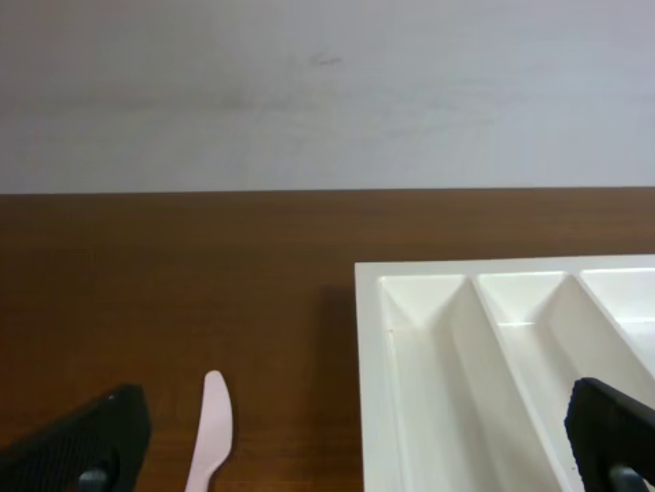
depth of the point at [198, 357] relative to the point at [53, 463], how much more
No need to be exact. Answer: About 11 in.
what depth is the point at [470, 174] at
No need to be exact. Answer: About 23 in.
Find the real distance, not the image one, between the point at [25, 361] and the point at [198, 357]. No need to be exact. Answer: About 5 in.
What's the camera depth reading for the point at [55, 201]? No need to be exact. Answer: About 25 in.
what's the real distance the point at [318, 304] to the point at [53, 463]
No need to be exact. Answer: About 13 in.
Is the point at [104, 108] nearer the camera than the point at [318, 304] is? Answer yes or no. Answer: No.
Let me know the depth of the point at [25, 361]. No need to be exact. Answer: About 14 in.
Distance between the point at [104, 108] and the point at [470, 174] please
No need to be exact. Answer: About 19 in.
